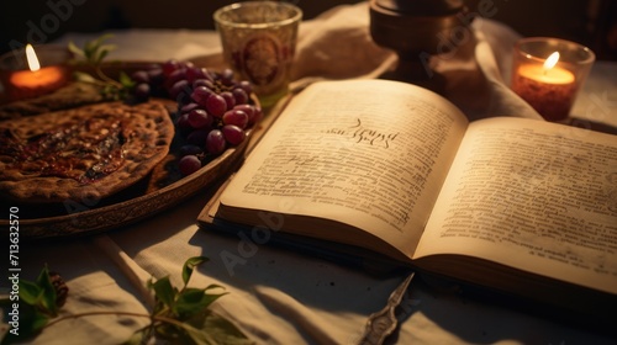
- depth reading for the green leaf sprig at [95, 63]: 722 millimeters
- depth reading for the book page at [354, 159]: 590 millimeters
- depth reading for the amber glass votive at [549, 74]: 689 millimeters
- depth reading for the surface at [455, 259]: 525 millimeters
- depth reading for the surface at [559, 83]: 679 millimeters
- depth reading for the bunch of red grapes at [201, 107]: 641 millimeters
